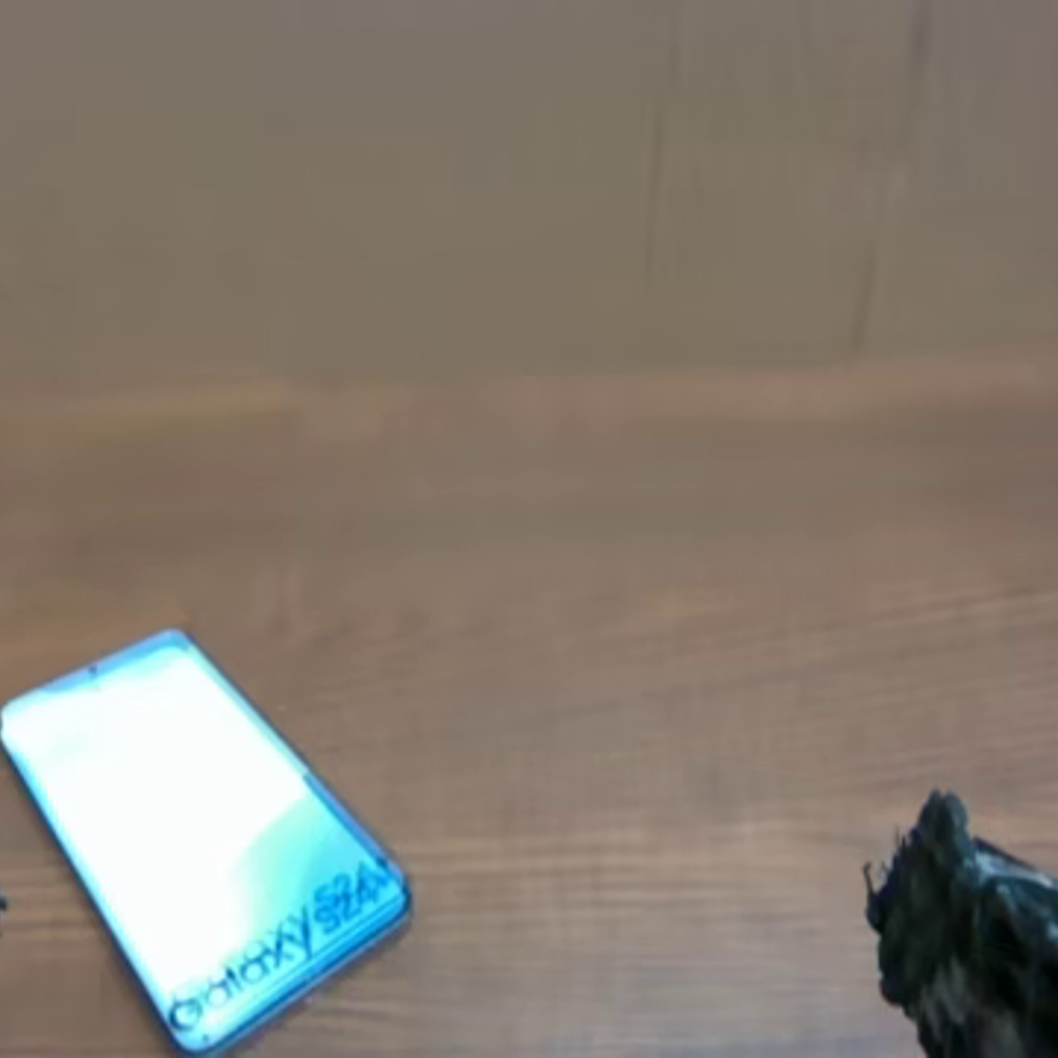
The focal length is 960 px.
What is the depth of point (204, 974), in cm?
25.5
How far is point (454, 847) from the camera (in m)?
0.300
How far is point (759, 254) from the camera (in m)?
0.595
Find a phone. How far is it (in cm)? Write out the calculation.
Pixel: (248, 886)
Edge pixels: (89, 890), (303, 768)
Size in the image = √((303 - 89)² + (890 - 768)²) = 246 px
Physical size ≈ 7.3 cm
Depth = focal length × physical size / size in the image = 960 × 7.3 / 246 = 28.5 cm
